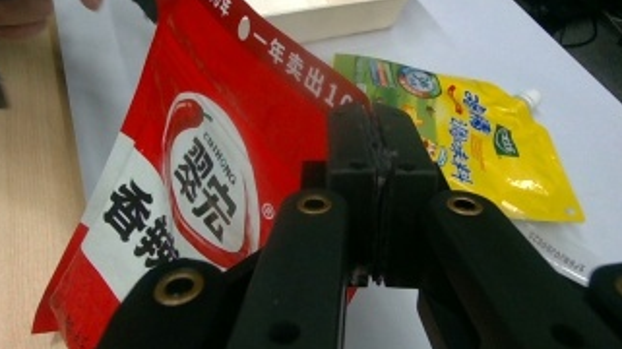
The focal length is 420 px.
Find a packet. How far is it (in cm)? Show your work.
Location: (487, 144)
Opposite edges: (335, 66), (568, 182)
Size in pixels = sqrt((568 - 335)**2 + (182 - 66)**2) = 260 px
Actual size ~ 21.1 cm
Distance from the camera = focal length * actual size / size in pixels = 420 * 21.1 / 260 = 34.1 cm
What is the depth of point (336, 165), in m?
0.077
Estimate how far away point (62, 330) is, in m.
0.220
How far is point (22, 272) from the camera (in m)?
0.259
